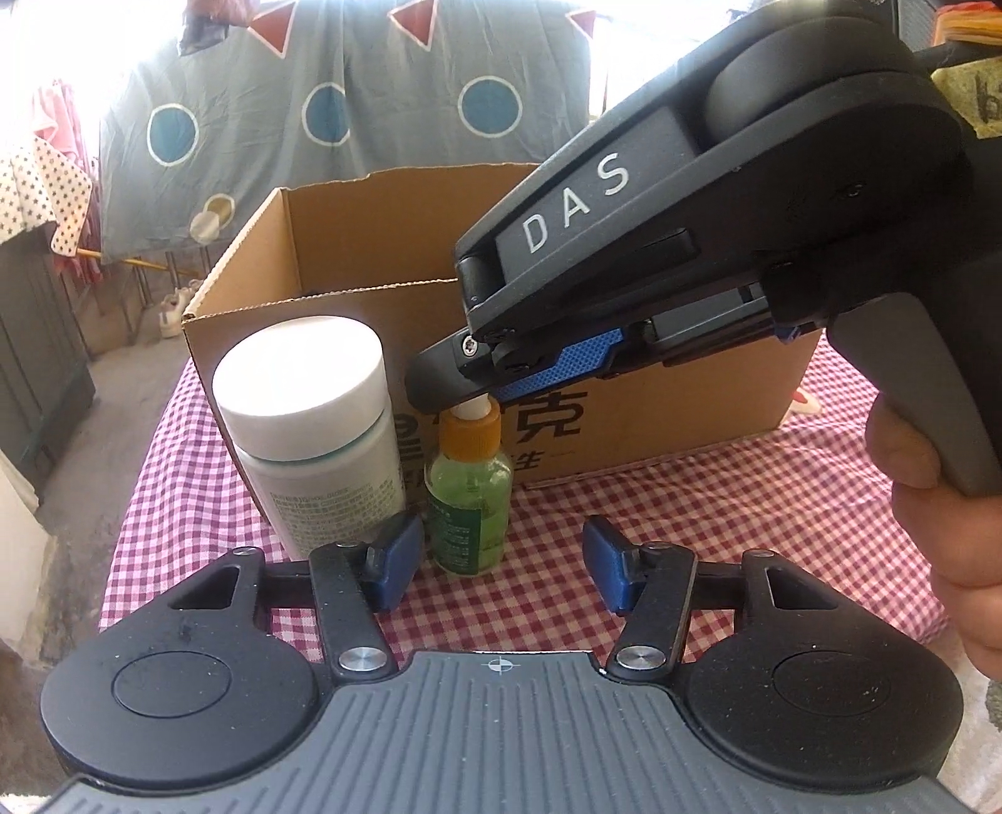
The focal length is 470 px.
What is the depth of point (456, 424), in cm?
13.7
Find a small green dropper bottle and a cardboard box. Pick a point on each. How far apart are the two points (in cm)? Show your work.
Small green dropper bottle: pixel (468, 479), depth: about 14.7 cm
Cardboard box: pixel (363, 250), depth: about 32.6 cm
Offset in the image plane: about 17.0 cm
Depth offset = 32.6 - 14.7 = 17.9 cm
Total distance = sqrt(offset in the image plane^2 + depth offset^2) = sqrt(17.0^2 + 17.9^2) = 24.7 cm
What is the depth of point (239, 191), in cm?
122.0
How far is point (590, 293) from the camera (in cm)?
6.8
